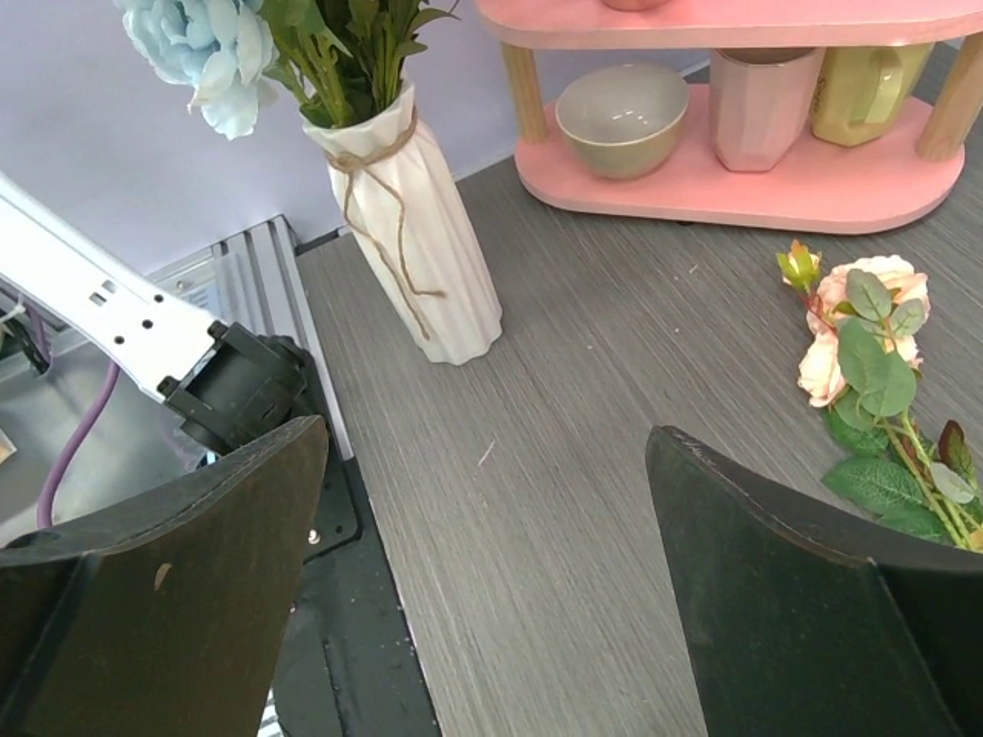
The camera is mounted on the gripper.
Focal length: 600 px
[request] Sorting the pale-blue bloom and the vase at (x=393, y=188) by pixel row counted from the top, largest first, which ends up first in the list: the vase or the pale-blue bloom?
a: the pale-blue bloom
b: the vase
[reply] b
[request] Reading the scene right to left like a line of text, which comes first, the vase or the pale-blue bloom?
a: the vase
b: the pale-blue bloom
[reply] a
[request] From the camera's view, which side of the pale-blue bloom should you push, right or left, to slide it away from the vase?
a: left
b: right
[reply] b
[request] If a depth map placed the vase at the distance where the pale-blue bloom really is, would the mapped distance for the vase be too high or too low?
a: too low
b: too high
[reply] a
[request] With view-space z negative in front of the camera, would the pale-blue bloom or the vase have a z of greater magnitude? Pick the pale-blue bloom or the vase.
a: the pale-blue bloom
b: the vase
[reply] b
